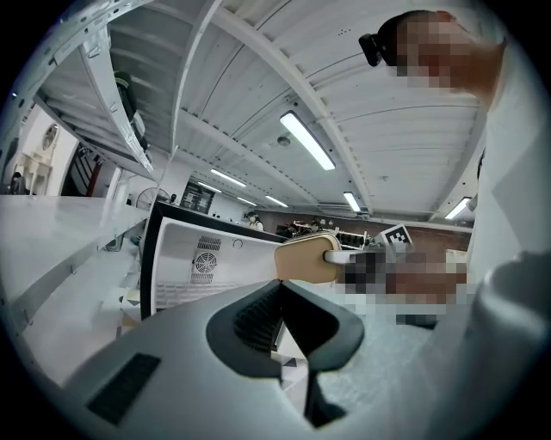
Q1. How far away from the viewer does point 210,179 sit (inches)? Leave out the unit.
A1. 159.3

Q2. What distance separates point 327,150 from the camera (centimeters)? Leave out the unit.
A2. 210.4

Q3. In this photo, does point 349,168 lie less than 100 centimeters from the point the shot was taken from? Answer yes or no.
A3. No.

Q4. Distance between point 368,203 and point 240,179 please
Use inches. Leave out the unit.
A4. 155.6

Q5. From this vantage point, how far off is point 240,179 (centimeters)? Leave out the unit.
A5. 411.5

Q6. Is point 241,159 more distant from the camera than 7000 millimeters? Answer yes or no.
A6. No.

